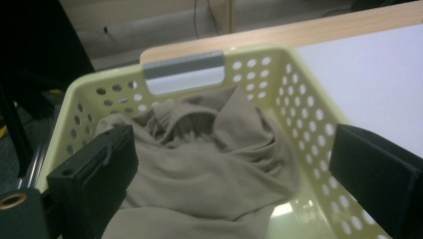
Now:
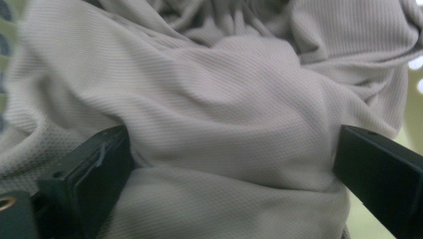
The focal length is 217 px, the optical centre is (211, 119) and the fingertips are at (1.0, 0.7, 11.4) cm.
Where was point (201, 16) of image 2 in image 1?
[173, 135]
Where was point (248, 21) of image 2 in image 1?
[199, 134]
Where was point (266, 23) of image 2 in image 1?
[208, 135]
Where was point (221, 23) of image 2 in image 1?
[183, 137]
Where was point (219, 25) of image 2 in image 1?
[182, 138]
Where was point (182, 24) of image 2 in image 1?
[163, 140]
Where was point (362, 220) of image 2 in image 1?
out of view
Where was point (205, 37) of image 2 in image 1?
[173, 145]
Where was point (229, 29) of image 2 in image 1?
[187, 140]
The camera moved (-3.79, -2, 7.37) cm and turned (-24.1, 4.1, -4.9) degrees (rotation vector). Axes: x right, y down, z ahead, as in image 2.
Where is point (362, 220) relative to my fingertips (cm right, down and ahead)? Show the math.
Same point in image 1: out of view, so can't triangulate
Estimated depth ≈ 11.7 cm
Right of the camera = (x − centre x) × depth / focal length = (362 − 211) × 11.7 / 217 = 8.1 cm
Down from the camera = (y − centre y) × depth / focal length = (220 − 119) × 11.7 / 217 = 5.4 cm
From the fingertips = (right, down, depth) − fingertips = (8.1, 5.4, 11.7) − (1.0, 0.7, 11.4) = (7.1, 4.7, 0.3) cm
Between the fingers? no
